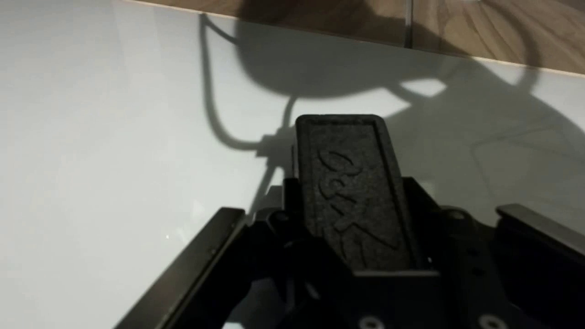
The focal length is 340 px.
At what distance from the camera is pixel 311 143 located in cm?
16.6

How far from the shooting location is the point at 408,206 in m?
0.152

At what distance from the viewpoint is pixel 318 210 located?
139mm

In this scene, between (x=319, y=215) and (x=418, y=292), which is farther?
(x=319, y=215)

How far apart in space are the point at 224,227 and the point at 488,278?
0.257 feet

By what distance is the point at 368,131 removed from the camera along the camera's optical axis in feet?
0.573

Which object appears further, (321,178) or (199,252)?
(321,178)

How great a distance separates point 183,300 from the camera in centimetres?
8.3

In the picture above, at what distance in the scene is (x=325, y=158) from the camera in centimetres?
15.9

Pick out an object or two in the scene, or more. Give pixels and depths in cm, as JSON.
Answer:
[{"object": "dark grey rectangular block", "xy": [348, 160], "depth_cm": 16.0}]

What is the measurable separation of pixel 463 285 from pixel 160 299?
7.5 cm

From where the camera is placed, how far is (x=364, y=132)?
0.174 metres

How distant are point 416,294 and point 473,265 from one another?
1.8 centimetres

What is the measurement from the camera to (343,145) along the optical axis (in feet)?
0.546

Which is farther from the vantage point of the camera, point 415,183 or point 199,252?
point 415,183

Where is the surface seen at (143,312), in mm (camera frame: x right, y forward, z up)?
(-35, 80, -35)

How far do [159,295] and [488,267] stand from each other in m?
0.087

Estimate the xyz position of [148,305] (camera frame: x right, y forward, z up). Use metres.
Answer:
(-0.035, 0.081, -0.034)
